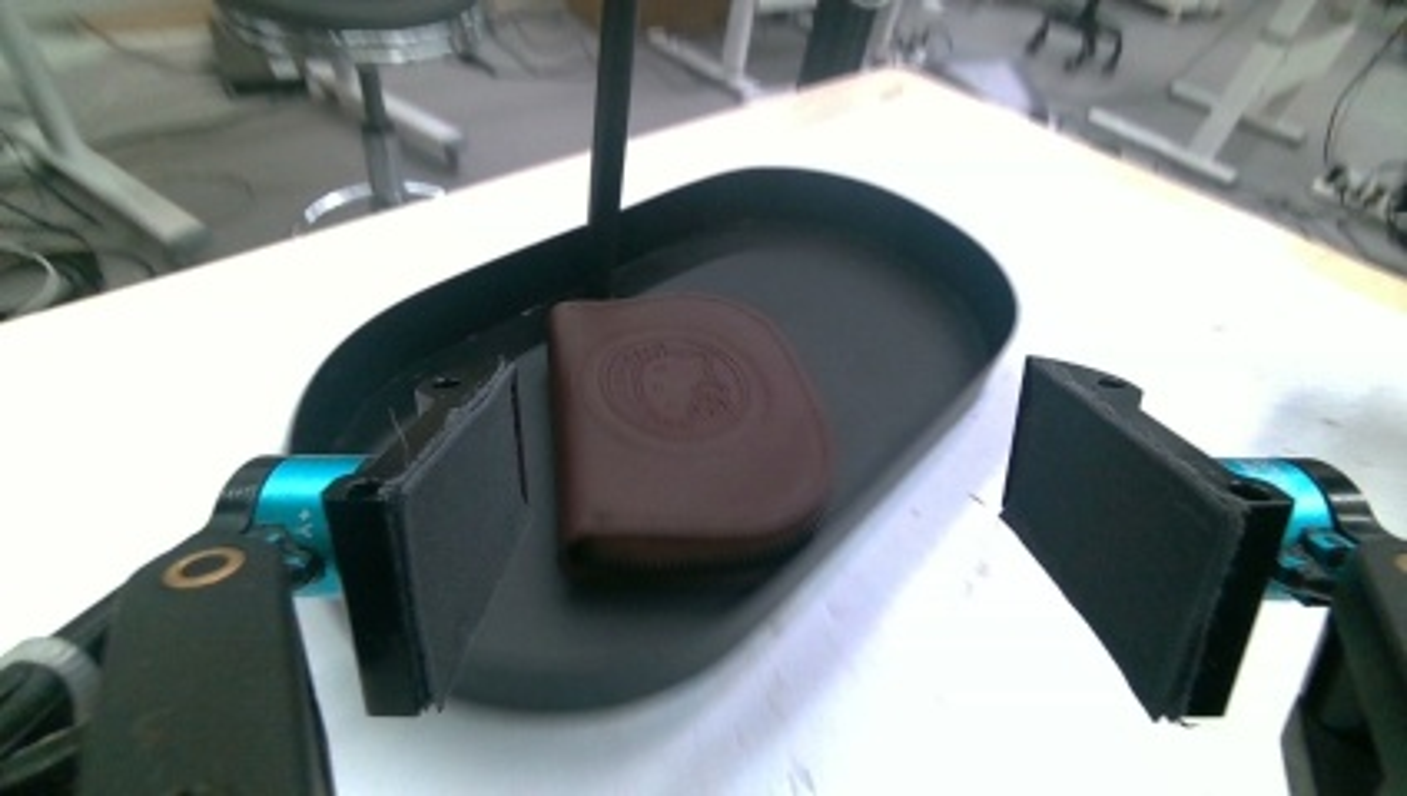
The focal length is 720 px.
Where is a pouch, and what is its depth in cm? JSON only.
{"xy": [688, 429], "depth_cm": 21.7}
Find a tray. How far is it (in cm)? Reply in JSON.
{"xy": [977, 280], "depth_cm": 32.4}
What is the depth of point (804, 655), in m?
0.203
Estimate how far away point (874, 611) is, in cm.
21.7
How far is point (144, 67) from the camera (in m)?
1.720
